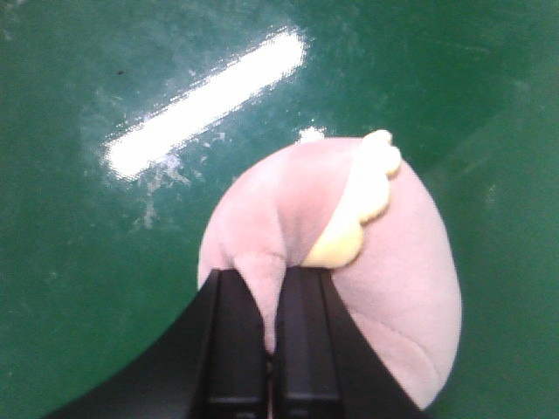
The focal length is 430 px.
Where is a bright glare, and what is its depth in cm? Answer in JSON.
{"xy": [131, 153], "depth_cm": 18.7}
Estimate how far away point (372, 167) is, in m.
0.122
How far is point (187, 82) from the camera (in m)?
0.195
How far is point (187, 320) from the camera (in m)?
0.090
